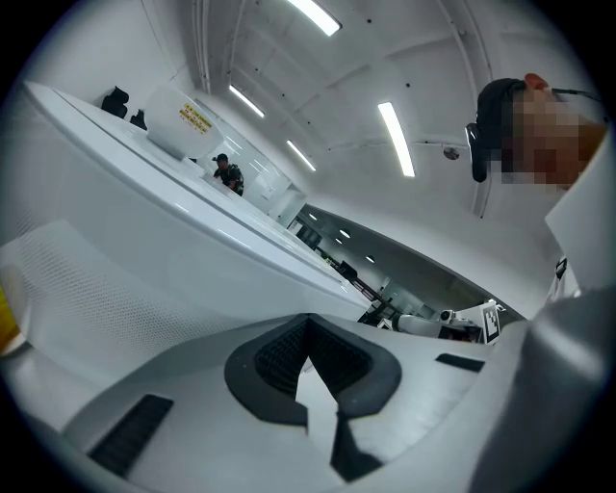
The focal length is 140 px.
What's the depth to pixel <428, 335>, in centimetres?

approximately 13.6 cm

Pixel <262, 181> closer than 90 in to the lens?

no

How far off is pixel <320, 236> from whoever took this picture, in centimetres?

approximately 529.8 cm

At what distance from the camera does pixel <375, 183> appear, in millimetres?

approximately 3719 mm

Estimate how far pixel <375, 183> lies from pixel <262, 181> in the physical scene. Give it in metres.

approximately 3.692 m

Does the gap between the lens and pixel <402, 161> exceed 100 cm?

yes

